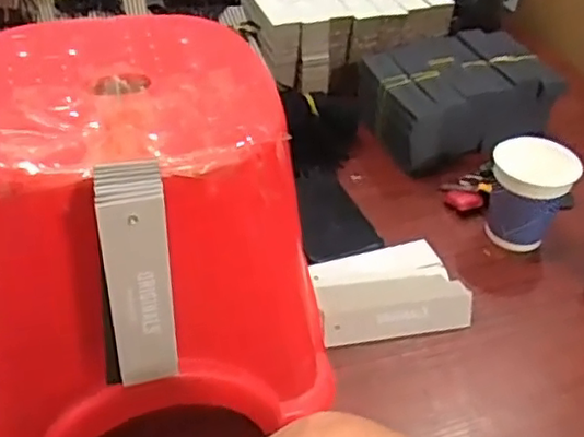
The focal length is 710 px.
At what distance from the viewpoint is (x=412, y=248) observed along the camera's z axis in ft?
2.181

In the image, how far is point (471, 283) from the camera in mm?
651

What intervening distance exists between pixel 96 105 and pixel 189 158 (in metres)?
0.080

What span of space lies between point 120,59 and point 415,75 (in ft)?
1.263

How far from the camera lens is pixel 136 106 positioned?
42.1cm

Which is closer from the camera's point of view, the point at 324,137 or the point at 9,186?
the point at 9,186

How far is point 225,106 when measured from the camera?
42.8 centimetres

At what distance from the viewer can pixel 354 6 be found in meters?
0.815

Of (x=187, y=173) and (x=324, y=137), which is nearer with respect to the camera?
(x=187, y=173)

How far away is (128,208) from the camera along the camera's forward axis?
33.4 cm

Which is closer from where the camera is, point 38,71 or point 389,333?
point 38,71

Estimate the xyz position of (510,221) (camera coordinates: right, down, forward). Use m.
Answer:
(0.200, 0.002, 0.657)

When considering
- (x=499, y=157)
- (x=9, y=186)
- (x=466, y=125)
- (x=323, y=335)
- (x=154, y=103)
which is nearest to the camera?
(x=9, y=186)

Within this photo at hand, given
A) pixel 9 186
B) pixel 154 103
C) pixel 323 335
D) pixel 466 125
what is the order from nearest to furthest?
pixel 9 186
pixel 154 103
pixel 323 335
pixel 466 125

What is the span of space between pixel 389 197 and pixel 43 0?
14.90 inches

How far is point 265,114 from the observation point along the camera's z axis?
0.429 meters

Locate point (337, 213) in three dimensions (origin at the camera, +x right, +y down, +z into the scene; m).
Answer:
(0.048, -0.005, 0.753)

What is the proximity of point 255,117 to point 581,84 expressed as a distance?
709 mm

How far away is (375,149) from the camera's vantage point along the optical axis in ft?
2.554

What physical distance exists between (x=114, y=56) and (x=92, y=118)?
0.092m

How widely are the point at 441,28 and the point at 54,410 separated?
0.631 metres

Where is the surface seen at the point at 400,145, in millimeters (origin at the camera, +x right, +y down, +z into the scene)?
(115, -77, 755)

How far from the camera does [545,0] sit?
103.2 centimetres
